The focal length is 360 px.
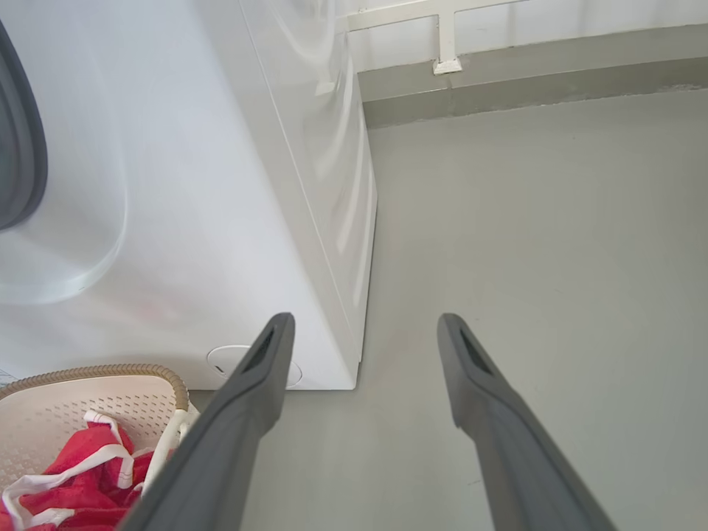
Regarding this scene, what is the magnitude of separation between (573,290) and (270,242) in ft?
1.368

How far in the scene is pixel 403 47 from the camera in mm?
963

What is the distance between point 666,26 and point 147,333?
1.294 m

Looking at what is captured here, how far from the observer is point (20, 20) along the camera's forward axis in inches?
7.13

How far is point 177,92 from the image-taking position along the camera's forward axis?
0.186 metres

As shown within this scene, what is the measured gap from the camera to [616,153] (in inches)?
26.01

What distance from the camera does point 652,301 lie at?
445 mm

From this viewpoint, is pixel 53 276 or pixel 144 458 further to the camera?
pixel 144 458

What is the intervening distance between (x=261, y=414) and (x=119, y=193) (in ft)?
0.799

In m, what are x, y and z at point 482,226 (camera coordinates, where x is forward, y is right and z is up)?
(0.604, 0.212, 0.065)

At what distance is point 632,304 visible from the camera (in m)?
0.449

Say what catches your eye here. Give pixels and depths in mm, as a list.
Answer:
- washing machine (177, 184): 229 mm
- basket (66, 380): 389 mm

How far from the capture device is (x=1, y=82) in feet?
0.673

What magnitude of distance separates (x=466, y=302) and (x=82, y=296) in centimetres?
43.9

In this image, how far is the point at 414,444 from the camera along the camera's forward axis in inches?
15.32

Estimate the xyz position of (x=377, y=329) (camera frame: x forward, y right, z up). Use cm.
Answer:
(50.3, 3.3, -8.8)

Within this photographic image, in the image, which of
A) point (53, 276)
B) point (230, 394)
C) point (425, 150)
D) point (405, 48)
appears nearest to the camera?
point (230, 394)

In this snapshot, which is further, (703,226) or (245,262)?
(703,226)
